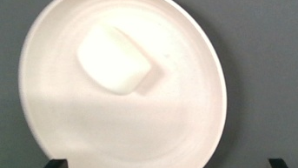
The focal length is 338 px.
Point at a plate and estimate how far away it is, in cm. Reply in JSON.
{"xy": [120, 142], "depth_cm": 32.5}
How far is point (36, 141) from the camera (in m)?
0.36
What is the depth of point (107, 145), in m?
0.33
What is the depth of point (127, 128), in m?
0.32
